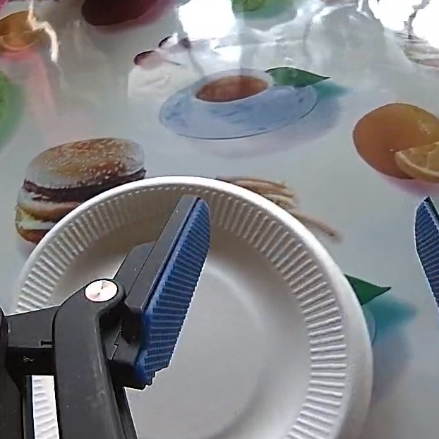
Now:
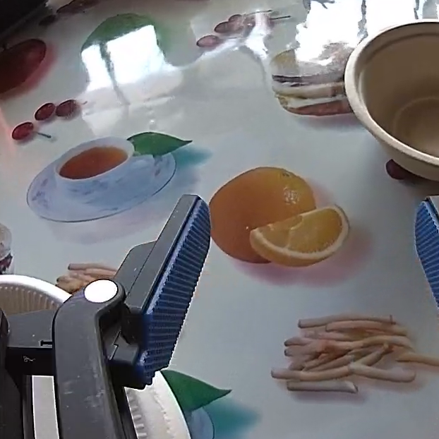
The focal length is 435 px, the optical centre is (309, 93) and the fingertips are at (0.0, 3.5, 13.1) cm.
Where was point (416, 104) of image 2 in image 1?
out of view
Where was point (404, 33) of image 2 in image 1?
out of view
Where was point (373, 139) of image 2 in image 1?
out of view
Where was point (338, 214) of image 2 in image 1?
out of view
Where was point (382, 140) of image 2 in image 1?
out of view
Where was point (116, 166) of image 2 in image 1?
[258, 93]
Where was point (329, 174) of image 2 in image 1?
out of view
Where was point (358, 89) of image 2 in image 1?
out of view
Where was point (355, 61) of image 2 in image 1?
out of view
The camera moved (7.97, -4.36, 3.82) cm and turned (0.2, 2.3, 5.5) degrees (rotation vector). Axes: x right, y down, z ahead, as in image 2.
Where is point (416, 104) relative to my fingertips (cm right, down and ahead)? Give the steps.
Match in image 1: out of view, so can't triangulate
Depth by eye: about 29.5 cm
Right of the camera: about 7.4 cm
Down from the camera: about 0.8 cm
Offset = (right, down, depth) - fingertips = (7.4, 0.8, 29.5) - (0.0, 3.5, 13.1) = (7.4, -2.7, 16.4) cm
Would the fingertips close on that exact spot? no
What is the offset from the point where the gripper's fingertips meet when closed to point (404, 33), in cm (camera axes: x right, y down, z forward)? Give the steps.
Match in image 1: out of view, so can't triangulate
Depth by eye: about 28.8 cm
Right of the camera: about 6.5 cm
Down from the camera: about -4.1 cm
Offset = (right, down, depth) - fingertips = (6.5, -4.1, 28.8) - (0.0, 3.5, 13.1) = (6.5, -7.6, 15.7) cm
Would the fingertips close on that exact spot? no
